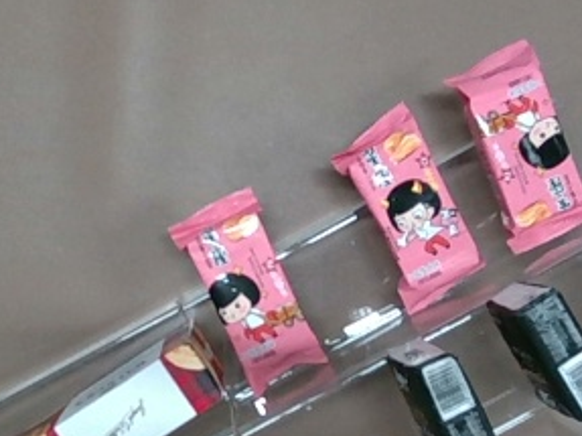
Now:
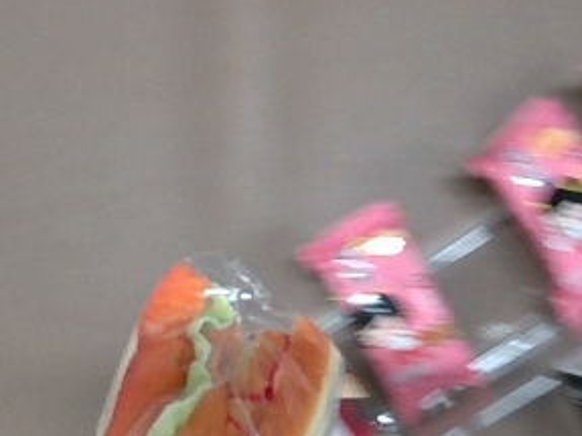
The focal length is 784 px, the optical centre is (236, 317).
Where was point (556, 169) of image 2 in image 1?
[406, 171]
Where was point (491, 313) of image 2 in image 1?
[345, 298]
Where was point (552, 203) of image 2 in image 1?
[403, 203]
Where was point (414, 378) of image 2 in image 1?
[264, 354]
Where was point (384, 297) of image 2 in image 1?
[243, 278]
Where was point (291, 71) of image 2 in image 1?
[176, 55]
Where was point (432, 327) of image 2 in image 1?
[284, 308]
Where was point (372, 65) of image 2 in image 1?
[252, 57]
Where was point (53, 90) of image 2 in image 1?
out of view
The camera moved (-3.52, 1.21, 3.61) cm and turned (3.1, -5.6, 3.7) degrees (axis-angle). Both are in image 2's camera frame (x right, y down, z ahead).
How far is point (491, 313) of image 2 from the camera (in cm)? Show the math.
Match in image 1: (345, 298)
Lens distortion: small
Without the rotation = (345, 298) rotated by (-3.1, 5.6, -3.7) degrees = (424, 331)
Parallax in x = 424 - 491 = -67 px
Pixels from centre = 424 - 236 = 188 px
Depth = (focal length * move right - pixels from centre * move ahead) / parallax = (784 * (-3.52) - 188 * 3.61) / (-67) = (-2759.68 - 678.68) / (-67) = -3438.36 / (-67) = 51.3 cm
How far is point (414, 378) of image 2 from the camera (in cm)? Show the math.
Match in image 1: (264, 354)
Lens distortion: small
Without the rotation = (264, 354) rotated by (-3.1, 5.6, -3.7) degrees = (345, 393)
Parallax in x = 345 - 414 = -69 px
Pixels from centre = 345 - 236 = 109 px
Depth = (focal length * move right - pixels from centre * move ahead) / parallax = (784 * (-3.52) - 109 * 3.61) / (-69) = (-2759.68 - 393.49) / (-69) = -3153.17 / (-69) = 45.7 cm
